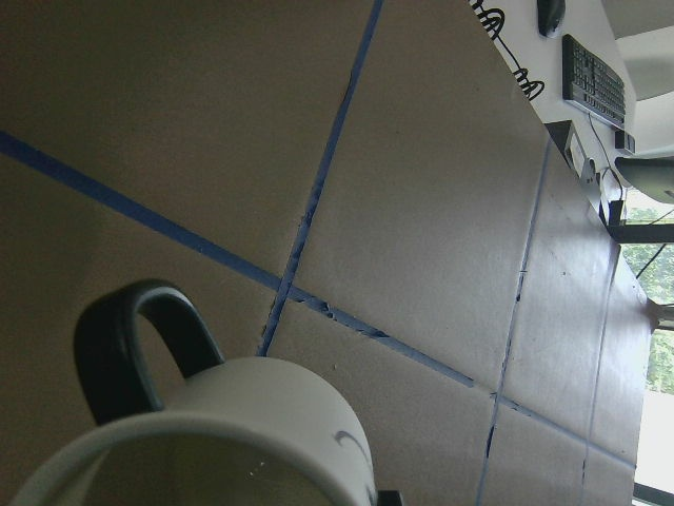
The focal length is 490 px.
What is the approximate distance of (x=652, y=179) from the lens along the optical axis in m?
0.934

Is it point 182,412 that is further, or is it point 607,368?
point 607,368

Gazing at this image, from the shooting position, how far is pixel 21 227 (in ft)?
0.816

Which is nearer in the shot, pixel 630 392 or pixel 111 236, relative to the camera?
pixel 111 236

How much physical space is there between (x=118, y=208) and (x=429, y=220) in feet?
1.040

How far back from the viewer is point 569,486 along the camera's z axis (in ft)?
2.749

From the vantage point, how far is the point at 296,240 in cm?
38.0

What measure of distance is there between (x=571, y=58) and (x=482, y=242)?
0.698m

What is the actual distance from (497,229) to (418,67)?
0.236 m

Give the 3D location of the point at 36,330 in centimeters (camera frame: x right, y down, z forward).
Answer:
(-15.7, 3.9, 25.5)

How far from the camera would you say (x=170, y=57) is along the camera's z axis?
303 millimetres

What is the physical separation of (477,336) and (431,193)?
19.3 centimetres

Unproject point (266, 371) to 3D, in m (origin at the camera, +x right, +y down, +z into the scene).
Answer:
(-0.019, 0.032, 0.136)

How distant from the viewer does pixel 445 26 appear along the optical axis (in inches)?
20.52

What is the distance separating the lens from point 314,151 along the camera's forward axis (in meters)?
0.391

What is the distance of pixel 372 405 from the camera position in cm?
45.1

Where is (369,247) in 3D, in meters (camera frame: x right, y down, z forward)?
(0.029, -0.007, 0.441)

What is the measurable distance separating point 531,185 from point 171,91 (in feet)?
1.755

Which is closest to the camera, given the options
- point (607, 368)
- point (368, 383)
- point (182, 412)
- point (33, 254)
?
point (182, 412)

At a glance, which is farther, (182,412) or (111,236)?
(111,236)

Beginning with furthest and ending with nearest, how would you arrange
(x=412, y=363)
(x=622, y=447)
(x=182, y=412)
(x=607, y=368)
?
(x=622, y=447), (x=607, y=368), (x=412, y=363), (x=182, y=412)

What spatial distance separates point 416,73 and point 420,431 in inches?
14.35

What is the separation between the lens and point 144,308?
11.9 centimetres
